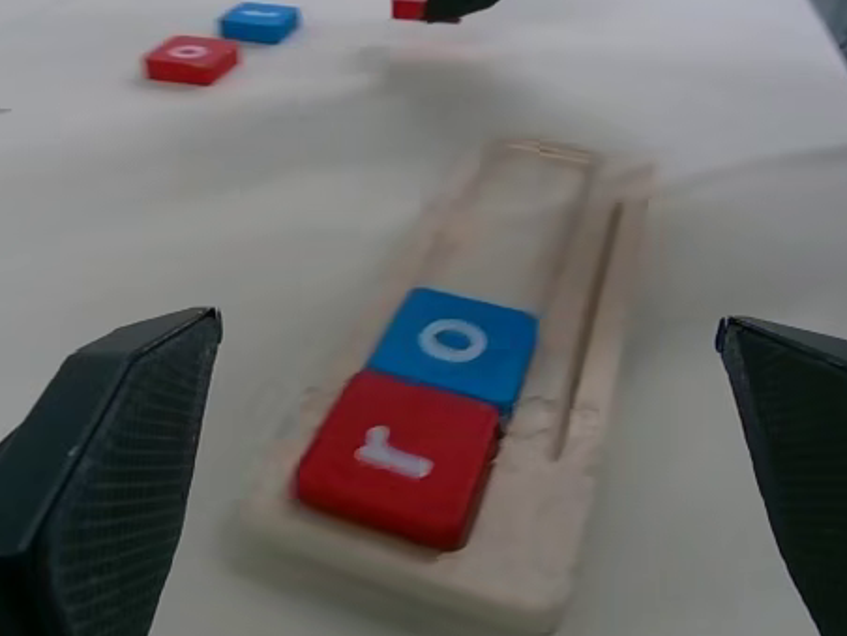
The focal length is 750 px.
### Based on the photo, is the red block at column 401, row 453 narrow enough to grip with fingers that open to 8 centimetres?
A) No B) Yes
B)

### The spot occupied by the red block at column 401, row 453 is where the blue block at column 467, row 346 needs to end up; what move in the camera's left/right, up/down and forward/back directions gets it there?
A) left by 2 centimetres; up by 2 centimetres; back by 3 centimetres B) left by 2 centimetres; down by 2 centimetres; back by 3 centimetres
B)

### Quick one: the blue block at column 467, row 346 wider than 2 centimetres?
A) Yes B) No
A)

